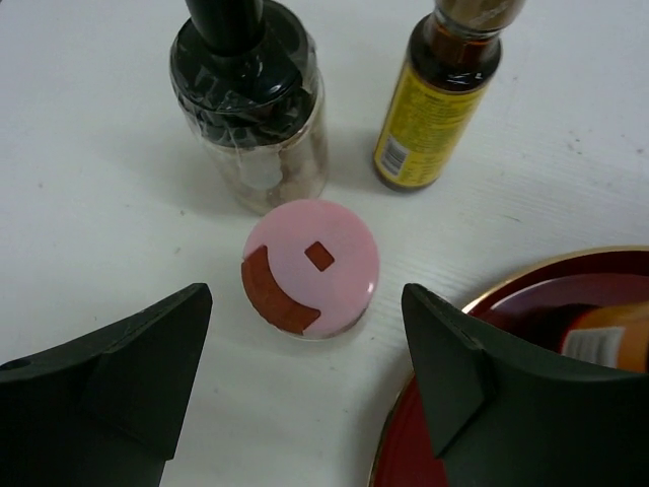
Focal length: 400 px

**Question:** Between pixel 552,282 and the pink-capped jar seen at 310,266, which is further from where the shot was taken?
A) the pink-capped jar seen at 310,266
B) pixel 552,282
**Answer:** B

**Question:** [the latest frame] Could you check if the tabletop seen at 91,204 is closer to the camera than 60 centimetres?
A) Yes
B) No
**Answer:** A

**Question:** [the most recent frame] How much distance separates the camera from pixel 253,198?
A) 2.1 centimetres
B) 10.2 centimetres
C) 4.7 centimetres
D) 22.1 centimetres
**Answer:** D

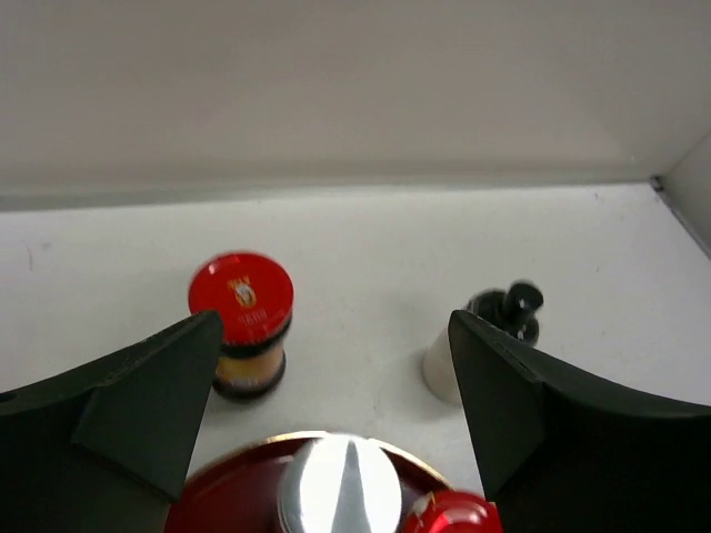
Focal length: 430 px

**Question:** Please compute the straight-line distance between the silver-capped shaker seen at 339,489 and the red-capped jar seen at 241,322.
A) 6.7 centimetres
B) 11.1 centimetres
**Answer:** B

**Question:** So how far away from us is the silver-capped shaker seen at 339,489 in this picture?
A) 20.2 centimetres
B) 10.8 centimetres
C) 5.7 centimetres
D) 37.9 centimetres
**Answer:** A

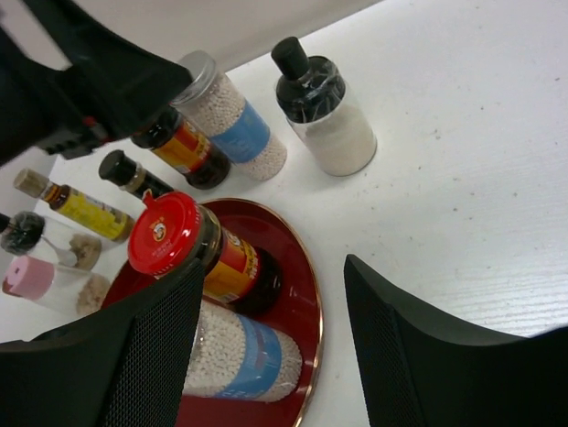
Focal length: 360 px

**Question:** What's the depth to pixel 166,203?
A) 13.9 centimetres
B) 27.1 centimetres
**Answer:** B

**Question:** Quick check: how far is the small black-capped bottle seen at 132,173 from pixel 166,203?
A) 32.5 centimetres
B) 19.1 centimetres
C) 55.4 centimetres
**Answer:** B

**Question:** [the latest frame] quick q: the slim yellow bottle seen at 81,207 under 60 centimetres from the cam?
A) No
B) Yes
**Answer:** B

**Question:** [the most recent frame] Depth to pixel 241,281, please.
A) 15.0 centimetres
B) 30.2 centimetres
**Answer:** B

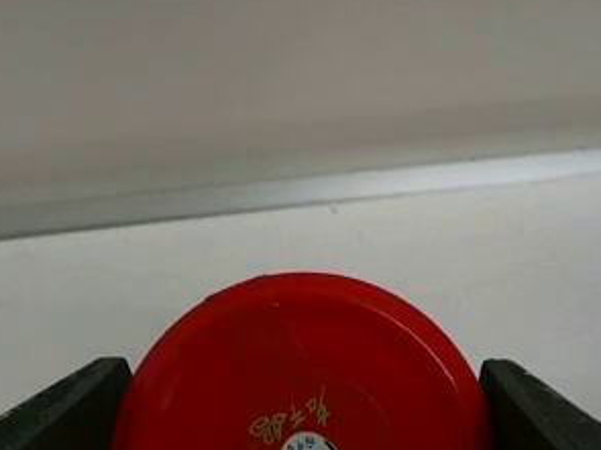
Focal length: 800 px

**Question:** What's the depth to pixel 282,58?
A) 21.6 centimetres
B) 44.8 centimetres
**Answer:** B

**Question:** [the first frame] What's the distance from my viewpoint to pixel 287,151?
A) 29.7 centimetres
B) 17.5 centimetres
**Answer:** B

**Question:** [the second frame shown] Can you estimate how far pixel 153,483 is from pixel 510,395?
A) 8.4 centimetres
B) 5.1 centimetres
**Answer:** A

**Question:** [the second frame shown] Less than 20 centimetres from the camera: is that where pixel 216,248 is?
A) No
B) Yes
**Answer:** A

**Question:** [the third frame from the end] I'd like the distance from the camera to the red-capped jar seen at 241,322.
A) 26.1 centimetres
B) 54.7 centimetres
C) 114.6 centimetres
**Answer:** A

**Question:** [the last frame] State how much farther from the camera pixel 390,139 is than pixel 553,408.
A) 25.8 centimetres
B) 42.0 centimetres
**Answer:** B

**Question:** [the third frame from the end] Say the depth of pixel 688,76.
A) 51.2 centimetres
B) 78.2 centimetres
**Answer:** A

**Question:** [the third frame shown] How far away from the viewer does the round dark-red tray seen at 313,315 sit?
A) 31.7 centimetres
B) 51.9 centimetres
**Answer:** A

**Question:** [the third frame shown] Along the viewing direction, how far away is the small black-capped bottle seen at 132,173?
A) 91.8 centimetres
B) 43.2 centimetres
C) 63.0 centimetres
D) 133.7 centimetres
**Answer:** B

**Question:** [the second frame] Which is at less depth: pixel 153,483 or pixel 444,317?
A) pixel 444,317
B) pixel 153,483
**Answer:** B

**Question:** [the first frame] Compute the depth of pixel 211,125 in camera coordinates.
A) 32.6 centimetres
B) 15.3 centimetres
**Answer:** B

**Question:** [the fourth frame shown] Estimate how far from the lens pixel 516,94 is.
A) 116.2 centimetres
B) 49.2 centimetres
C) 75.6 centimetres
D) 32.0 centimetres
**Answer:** B

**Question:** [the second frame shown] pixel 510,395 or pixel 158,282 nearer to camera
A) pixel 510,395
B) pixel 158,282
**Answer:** A

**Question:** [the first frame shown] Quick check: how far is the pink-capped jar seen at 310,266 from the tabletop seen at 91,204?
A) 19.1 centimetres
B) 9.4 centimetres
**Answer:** A

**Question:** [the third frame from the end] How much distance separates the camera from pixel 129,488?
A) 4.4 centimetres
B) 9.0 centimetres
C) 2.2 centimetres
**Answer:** B

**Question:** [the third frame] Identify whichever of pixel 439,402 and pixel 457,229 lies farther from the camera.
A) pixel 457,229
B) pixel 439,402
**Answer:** A

